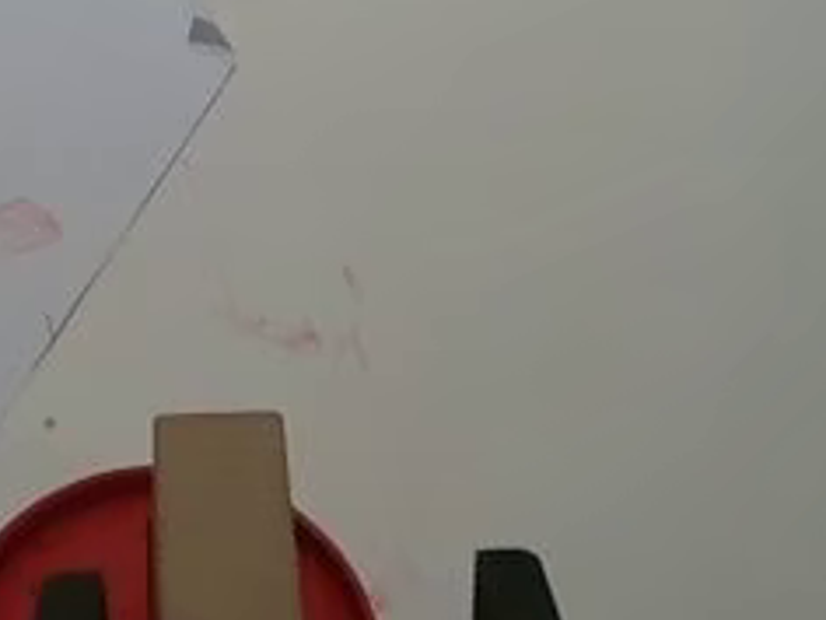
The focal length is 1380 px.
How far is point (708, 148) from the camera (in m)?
0.293
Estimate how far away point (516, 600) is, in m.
0.169
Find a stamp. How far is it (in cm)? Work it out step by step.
Location: (229, 593)
Edge pixels: (154, 617), (297, 609)
Apparent size = sqrt((297 - 154)**2 + (617 - 609)**2) = 143 px
Actual size ~ 1.8 cm
Distance = focal length * actual size / apparent size = 1380 * 1.8 / 143 = 17.4 cm
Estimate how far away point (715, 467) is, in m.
0.247
